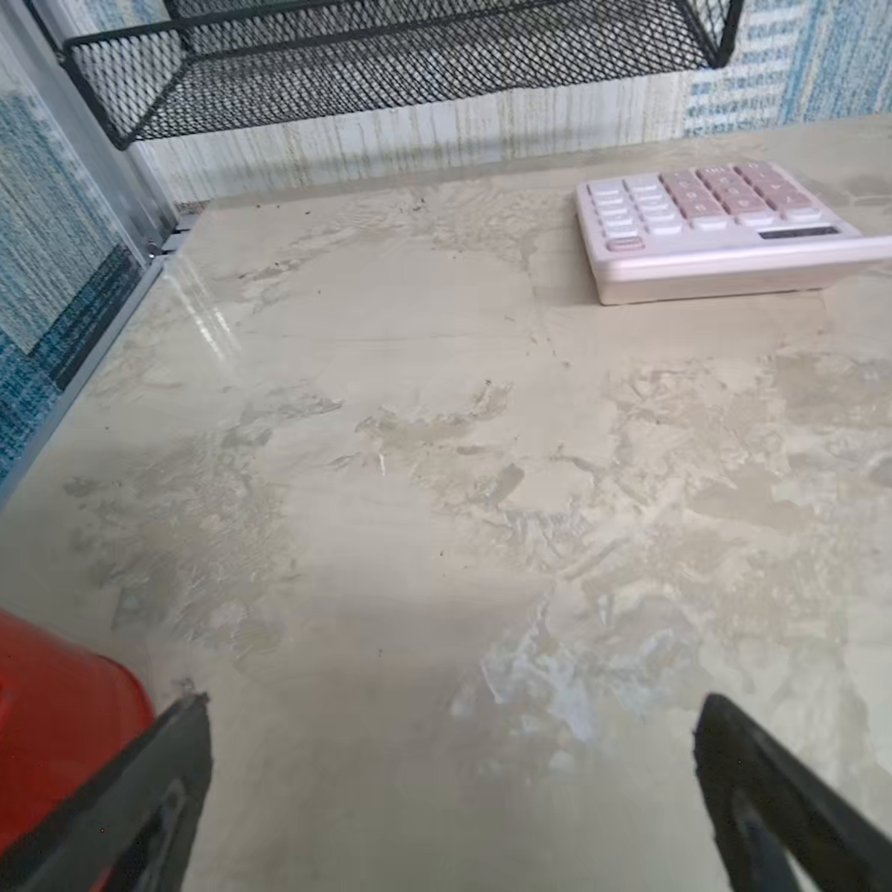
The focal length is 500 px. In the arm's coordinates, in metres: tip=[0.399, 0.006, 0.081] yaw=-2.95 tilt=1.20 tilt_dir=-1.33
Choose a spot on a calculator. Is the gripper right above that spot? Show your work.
Calculator: pixel (719, 230)
Spot straight below the gripper: (485, 779)
Gap right in the image: about 0.124 m
Gap up in the image: about 0.204 m
Image right, in the arm's axes = (cos(yaw), sin(yaw)) = (cos(-2.95), sin(-2.95)) = (-0.982, -0.190)
Image up, in the arm's axes = (-sin(yaw), cos(yaw)) = (0.190, -0.982)
Move = gap right * image right + gap up * image up = 0.124 * (-0.982, -0.190) + 0.204 * (0.190, -0.982) = (-0.083, -0.224) m
Goal = tip + move = (0.399, 0.006) + (-0.083, -0.224) = (0.316, -0.218) m
Distance to move = sqrt((-0.083)^2 + (-0.224)^2) = 0.239 m
Lined up (within 0.02 m)? 0.239 >= 0.02, so no
